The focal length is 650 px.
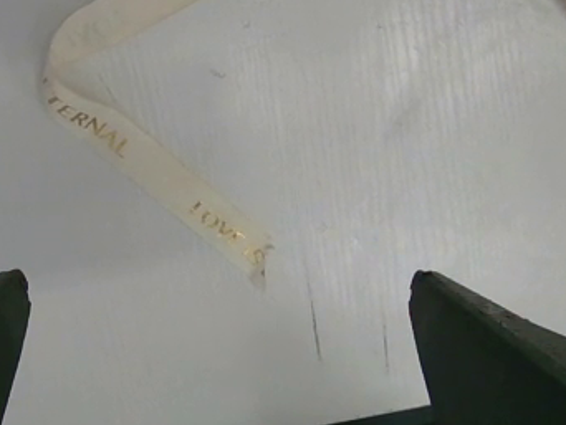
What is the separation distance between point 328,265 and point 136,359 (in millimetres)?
122

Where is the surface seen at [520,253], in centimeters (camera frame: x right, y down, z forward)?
(13.9, 2.4, 40.6)

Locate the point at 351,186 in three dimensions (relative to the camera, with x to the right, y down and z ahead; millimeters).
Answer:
(39, -15, 377)

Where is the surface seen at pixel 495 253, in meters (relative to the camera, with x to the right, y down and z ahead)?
(0.124, 0.024, 0.403)

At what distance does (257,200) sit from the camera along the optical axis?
369 mm

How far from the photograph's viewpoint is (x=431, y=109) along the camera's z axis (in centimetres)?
37.6

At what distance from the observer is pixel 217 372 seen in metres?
0.387

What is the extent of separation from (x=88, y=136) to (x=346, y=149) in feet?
0.456

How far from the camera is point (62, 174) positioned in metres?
0.347

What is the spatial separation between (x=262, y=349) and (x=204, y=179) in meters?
0.106

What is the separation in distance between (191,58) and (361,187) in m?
0.117

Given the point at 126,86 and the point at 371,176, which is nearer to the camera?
the point at 126,86

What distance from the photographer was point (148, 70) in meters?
0.344

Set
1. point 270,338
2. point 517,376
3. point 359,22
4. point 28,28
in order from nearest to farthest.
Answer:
point 517,376 < point 28,28 < point 359,22 < point 270,338

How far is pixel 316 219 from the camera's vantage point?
37.8 cm

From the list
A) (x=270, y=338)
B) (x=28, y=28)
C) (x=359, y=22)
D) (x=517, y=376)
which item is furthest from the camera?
(x=270, y=338)

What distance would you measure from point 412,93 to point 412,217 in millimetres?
70

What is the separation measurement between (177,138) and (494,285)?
205mm

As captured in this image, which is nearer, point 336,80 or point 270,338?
point 336,80

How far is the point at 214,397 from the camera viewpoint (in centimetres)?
39.1

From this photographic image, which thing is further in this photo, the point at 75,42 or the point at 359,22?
the point at 359,22

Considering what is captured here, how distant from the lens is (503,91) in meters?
0.381

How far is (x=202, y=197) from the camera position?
363 mm
